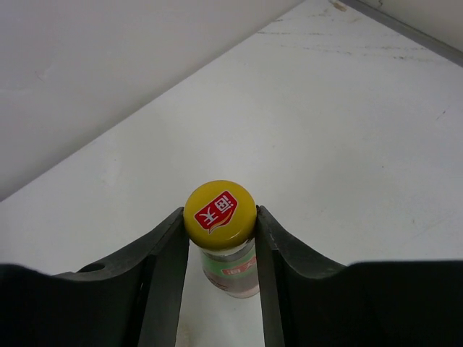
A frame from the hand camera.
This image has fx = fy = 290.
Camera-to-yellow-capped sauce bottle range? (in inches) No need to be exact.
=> Somewhere near 5 inches.
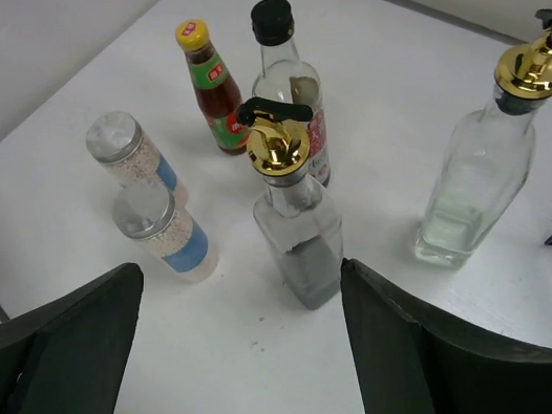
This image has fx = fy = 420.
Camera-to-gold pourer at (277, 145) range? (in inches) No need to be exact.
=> Somewhere near 9 inches.
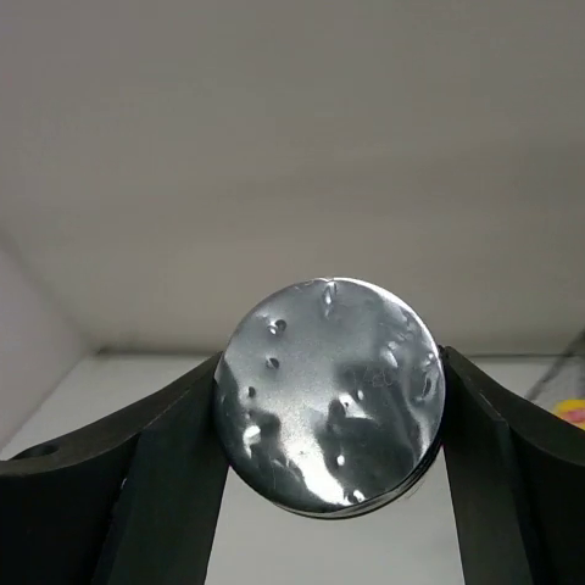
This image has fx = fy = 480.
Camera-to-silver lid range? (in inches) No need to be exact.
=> Somewhere near 4 inches.
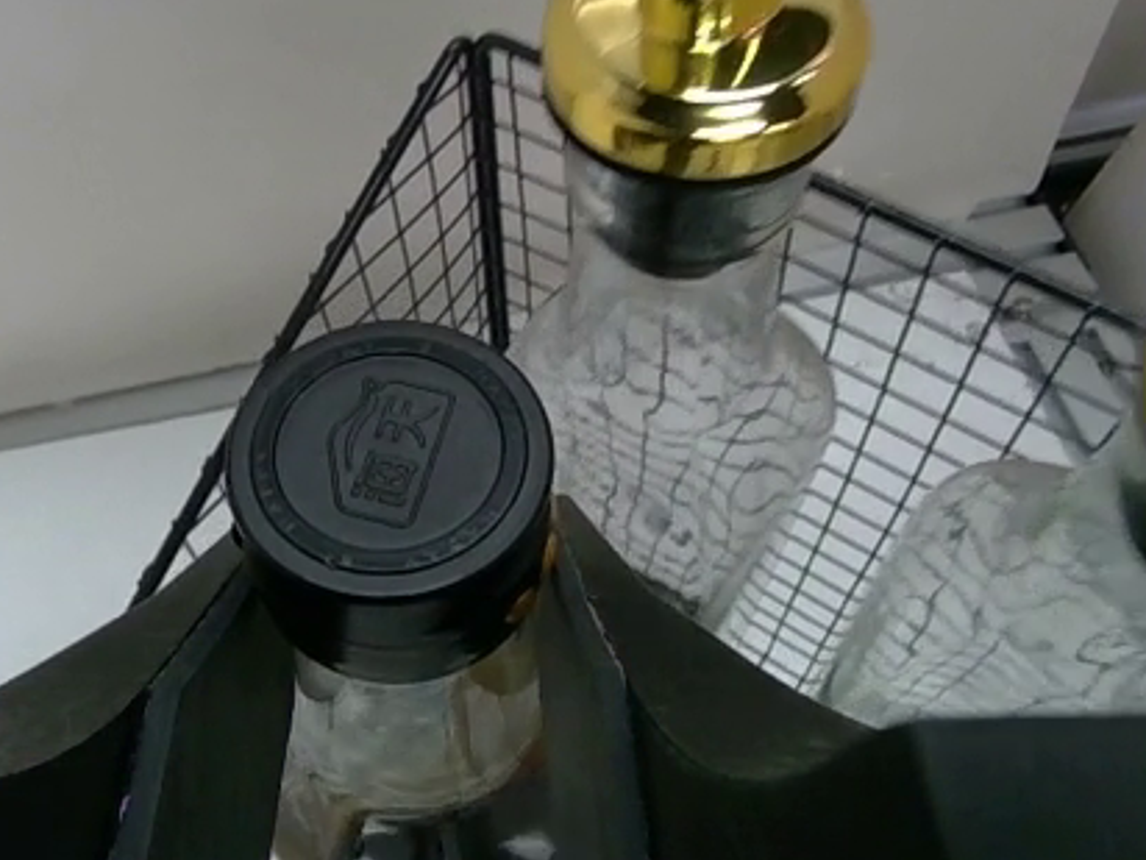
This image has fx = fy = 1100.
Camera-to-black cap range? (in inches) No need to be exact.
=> Somewhere near 4 inches.
